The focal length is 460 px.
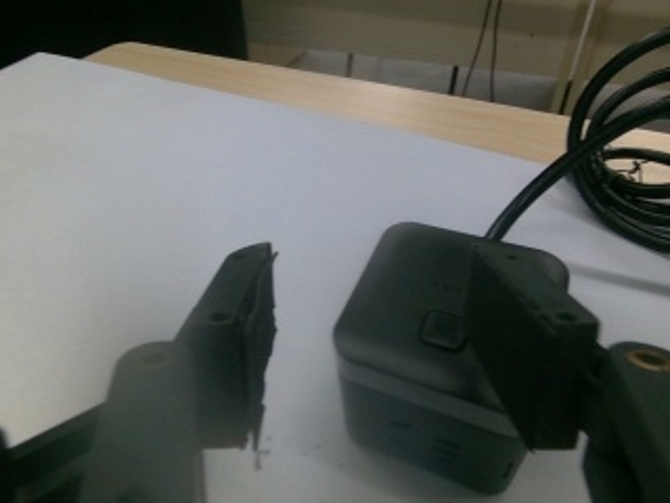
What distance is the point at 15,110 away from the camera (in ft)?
1.24

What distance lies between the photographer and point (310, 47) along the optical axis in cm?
150.5

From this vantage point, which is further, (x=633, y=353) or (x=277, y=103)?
(x=277, y=103)

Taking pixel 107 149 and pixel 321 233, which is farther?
pixel 107 149

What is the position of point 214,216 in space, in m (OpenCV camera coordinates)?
(-0.069, -0.020, 0.260)

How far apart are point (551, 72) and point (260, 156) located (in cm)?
117.6

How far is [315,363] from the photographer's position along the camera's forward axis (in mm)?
187

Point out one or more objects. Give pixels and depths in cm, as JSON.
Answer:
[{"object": "box", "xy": [411, 346], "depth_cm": 12.2}]

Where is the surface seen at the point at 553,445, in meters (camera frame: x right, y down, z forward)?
(0.036, 0.032, 0.076)

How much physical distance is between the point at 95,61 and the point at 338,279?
0.43 m

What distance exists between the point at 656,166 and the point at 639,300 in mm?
127

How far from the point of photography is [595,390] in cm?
6.7

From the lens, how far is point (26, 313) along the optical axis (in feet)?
0.71

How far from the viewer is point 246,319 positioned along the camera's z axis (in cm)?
7.7

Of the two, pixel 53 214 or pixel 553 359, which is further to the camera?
pixel 53 214

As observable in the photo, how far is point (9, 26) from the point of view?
0.72 m

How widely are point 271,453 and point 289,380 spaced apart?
3.0cm

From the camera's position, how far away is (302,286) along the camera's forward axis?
218mm
